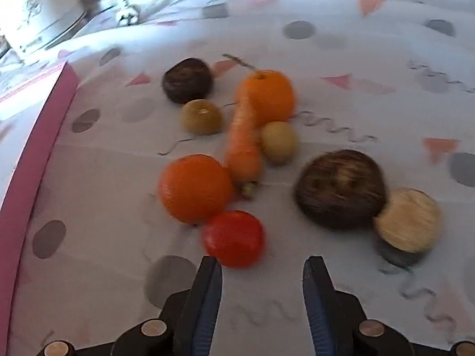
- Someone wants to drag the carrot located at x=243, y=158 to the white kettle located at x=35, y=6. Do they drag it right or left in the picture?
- Left.
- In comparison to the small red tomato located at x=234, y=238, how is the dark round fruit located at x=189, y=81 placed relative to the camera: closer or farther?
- Farther.
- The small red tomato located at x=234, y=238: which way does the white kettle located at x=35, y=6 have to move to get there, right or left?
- Right.
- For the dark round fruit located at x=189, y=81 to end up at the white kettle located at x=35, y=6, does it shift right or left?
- Left.
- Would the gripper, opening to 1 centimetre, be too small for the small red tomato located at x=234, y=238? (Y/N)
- Y.
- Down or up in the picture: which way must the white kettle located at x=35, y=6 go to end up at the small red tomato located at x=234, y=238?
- Down.
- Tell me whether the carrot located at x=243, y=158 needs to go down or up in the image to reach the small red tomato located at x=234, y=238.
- Down.
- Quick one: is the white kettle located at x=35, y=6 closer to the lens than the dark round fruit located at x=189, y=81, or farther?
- Farther.
